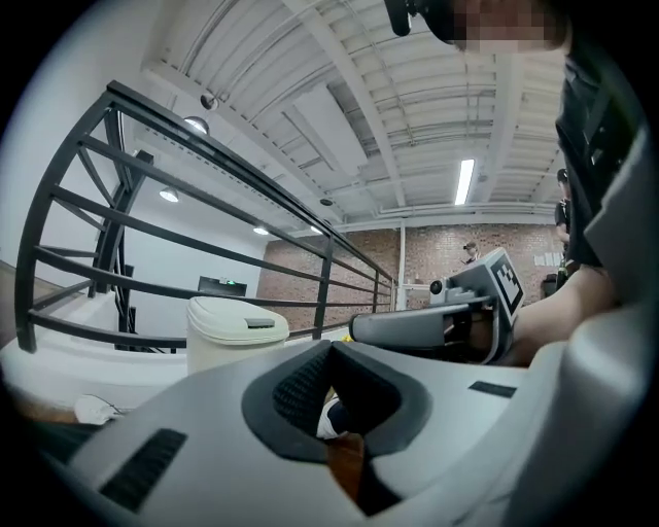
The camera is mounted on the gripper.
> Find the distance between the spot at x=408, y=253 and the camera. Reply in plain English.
Roughly 4.53 m from the viewpoint.
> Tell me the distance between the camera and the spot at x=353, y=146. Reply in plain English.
Looks like 2.50 m.
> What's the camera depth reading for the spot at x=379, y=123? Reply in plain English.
The spot at x=379, y=123 sits about 2.01 m away.
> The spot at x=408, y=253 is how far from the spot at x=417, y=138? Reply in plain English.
Around 3.17 m.
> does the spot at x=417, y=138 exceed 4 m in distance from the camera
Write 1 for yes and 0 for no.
0
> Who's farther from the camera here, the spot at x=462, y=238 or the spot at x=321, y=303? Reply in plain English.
The spot at x=462, y=238 is more distant.
